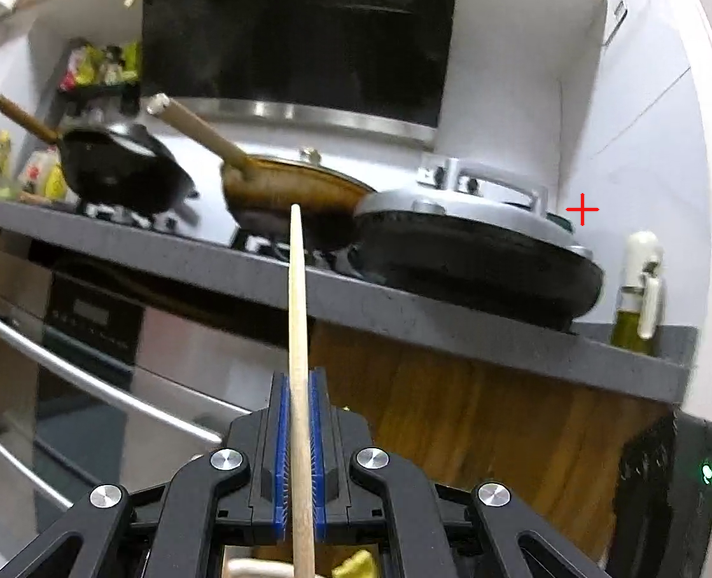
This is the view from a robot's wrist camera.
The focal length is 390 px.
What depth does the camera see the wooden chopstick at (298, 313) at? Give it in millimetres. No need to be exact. 144
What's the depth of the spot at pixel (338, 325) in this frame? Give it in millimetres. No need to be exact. 391
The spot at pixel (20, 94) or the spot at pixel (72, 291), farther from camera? spot at pixel (20, 94)
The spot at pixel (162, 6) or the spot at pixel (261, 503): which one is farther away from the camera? spot at pixel (162, 6)
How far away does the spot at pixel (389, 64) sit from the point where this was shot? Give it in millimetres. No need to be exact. 833
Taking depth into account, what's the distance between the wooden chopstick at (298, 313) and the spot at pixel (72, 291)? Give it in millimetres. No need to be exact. 457
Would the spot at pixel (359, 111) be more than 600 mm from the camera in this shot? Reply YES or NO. YES
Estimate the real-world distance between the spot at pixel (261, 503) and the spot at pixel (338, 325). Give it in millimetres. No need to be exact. 322
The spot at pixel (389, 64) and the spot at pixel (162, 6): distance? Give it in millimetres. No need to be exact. 680
